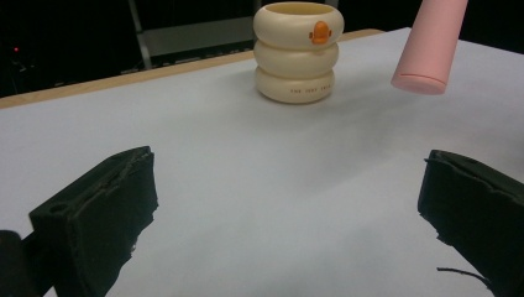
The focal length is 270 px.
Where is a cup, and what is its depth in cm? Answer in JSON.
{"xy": [297, 52], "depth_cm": 28.6}
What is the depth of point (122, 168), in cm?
7.4
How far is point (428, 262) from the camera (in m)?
0.16
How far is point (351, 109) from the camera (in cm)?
31.6
